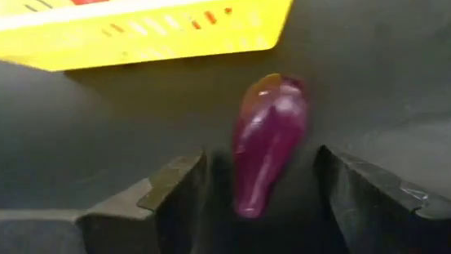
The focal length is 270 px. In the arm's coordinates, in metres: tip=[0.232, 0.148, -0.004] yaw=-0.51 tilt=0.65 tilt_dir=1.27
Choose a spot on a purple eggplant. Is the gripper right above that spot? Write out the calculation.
Purple eggplant: pixel (272, 122)
Where the gripper would land: (265, 155)
Error right in the picture ≈ 0.003 m
Error up in the picture ≈ 0.011 m
Picture right, in the arm's axes = (cos(yaw), sin(yaw)) = (cos(-0.51), sin(-0.51)) = (0.873, -0.488)
Picture up, in the arm's axes = (-sin(yaw), cos(yaw)) = (0.488, 0.873)
Move = error right × picture right + error up × picture up = 0.003 × (0.873, -0.488) + 0.011 × (0.488, 0.873) = (0.008, 0.008) m
Goal = tip + move = (0.232, 0.148) + (0.008, 0.008) = (0.240, 0.156) m
Distance to move = √(0.008² + 0.008²) = 0.011 m
Lined up (within 0.02 m)? 0.011 < 0.02, so yes
